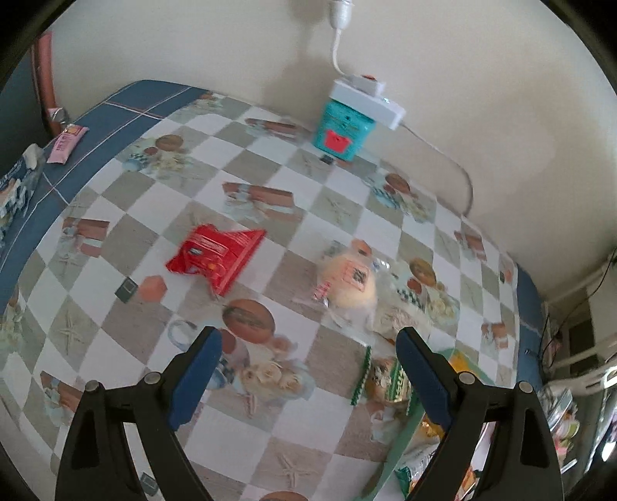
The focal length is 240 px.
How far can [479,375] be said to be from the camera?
0.771ft

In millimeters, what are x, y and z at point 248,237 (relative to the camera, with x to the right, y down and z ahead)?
(-55, -25, 213)

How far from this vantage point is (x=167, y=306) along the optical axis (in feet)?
0.66

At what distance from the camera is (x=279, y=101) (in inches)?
14.95

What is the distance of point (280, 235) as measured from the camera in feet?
0.90

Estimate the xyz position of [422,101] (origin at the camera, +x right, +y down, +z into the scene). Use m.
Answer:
(0.190, -0.270, 0.288)

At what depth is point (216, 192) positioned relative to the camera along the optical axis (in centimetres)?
27.4

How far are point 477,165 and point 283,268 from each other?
40.0cm

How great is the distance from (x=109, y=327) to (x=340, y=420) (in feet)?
0.82

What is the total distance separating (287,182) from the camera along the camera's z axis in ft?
1.03

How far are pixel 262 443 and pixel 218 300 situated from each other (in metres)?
0.15

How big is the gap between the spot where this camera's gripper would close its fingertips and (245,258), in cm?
10.0

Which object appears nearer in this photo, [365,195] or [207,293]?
[207,293]

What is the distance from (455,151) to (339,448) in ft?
1.57

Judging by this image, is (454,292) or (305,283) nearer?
(305,283)

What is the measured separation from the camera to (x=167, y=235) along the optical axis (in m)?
0.23

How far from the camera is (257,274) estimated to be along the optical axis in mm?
243

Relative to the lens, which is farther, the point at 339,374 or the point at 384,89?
the point at 384,89

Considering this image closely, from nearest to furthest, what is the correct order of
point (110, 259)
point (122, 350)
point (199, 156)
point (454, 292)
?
point (122, 350)
point (110, 259)
point (199, 156)
point (454, 292)

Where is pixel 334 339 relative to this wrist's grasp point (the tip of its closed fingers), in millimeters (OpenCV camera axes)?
(29, 43, 105)

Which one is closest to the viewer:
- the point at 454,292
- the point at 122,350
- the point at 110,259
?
the point at 122,350

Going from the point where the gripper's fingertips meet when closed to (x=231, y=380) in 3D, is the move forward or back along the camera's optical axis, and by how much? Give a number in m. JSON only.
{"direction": "forward", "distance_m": 0.060}

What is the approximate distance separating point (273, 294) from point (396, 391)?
0.535ft

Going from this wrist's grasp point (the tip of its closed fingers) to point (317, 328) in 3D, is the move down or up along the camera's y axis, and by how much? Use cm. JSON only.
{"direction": "down", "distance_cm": 3.1}

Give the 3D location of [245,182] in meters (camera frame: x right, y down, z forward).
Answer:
(-0.083, -0.109, 0.293)

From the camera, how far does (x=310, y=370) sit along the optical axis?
215mm

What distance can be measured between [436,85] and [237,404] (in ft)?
1.64
